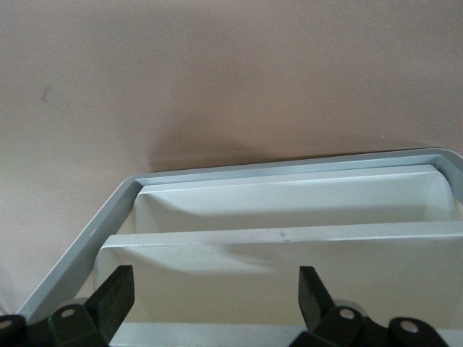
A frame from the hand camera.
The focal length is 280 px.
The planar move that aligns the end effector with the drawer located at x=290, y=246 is 5 centimetres to the right and 2 centimetres up.
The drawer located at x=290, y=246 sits 18 centimetres from the camera.
